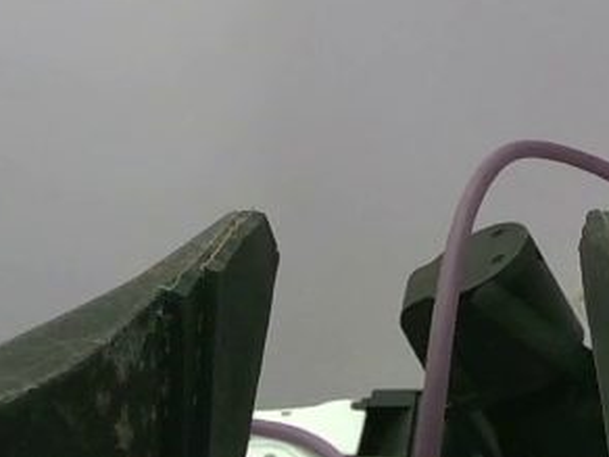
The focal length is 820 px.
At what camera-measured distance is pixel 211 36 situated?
30.76 inches

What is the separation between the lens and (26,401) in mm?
75

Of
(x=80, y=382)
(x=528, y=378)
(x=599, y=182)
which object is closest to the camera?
(x=80, y=382)

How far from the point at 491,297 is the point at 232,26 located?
51.2 centimetres

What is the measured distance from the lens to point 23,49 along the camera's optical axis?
74.9 cm

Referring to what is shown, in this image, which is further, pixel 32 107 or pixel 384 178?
pixel 384 178

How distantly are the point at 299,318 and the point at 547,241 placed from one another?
0.286m

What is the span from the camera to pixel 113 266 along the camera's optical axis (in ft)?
2.601

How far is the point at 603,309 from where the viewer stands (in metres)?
0.121

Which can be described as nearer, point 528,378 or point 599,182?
point 528,378

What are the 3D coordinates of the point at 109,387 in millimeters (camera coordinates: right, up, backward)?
(-19, -15, -87)

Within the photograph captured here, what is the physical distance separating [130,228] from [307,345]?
205 millimetres

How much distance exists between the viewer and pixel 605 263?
11.9cm

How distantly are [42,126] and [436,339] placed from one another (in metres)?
0.521

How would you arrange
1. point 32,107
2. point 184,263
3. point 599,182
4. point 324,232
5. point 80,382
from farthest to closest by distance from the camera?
point 599,182
point 324,232
point 32,107
point 184,263
point 80,382

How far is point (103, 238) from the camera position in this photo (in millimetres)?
787

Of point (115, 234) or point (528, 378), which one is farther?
point (115, 234)

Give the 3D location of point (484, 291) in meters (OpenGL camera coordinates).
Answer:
(0.077, -0.027, -0.346)

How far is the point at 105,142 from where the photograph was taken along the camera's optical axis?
2.541 ft

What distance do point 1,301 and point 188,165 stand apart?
0.639ft

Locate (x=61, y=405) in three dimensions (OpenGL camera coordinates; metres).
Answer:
(-0.021, -0.015, -0.078)

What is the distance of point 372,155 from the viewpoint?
0.832 m

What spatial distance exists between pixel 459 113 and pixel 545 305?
1.707ft
